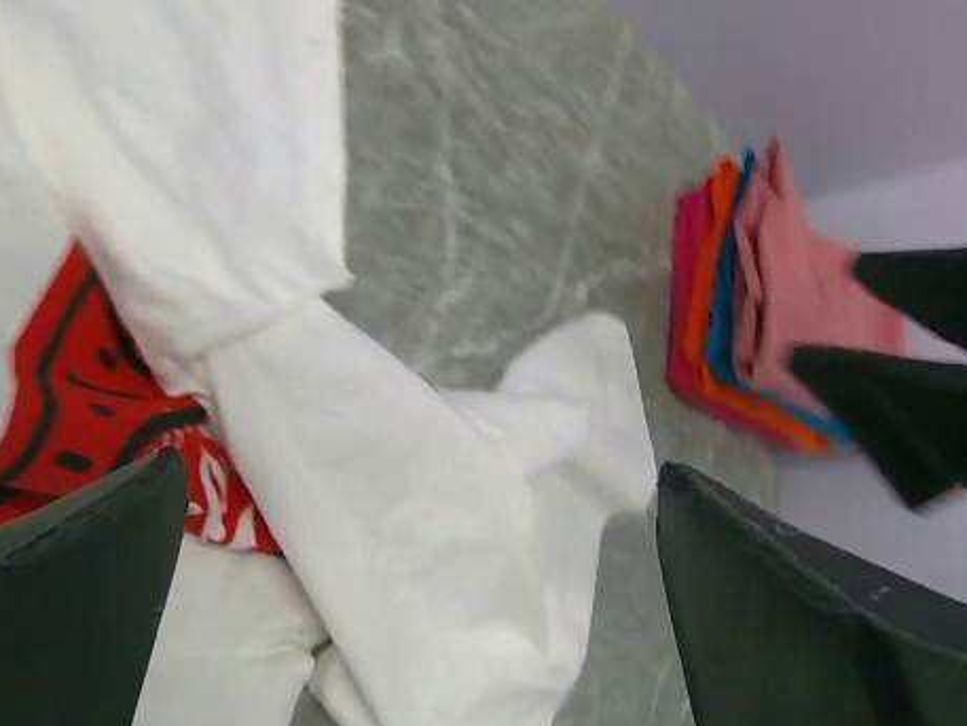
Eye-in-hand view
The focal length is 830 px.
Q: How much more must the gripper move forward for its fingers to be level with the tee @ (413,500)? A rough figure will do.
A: about 14 cm
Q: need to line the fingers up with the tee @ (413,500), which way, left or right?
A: left
